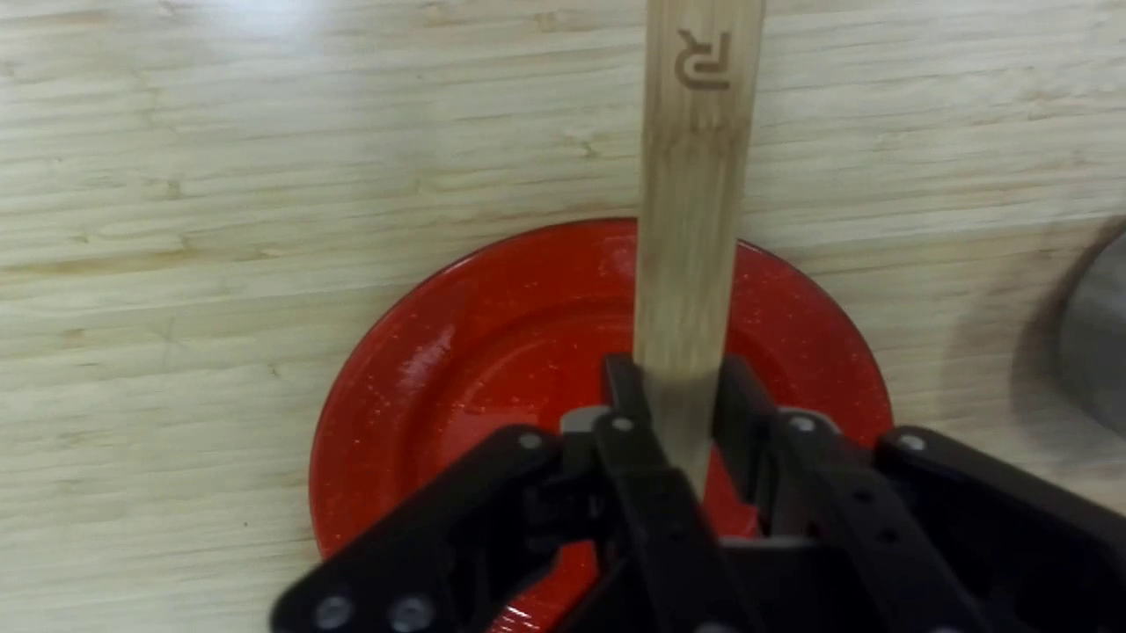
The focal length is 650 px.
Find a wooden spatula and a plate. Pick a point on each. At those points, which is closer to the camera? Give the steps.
Wooden spatula: pixel (705, 32), depth ~ 12.8 cm
Plate: pixel (475, 361), depth ~ 27.4 cm
Compare the depths: 12.8 < 27.4
Closer: wooden spatula
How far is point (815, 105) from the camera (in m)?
0.25
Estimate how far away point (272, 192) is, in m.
0.25
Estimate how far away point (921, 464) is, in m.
0.12
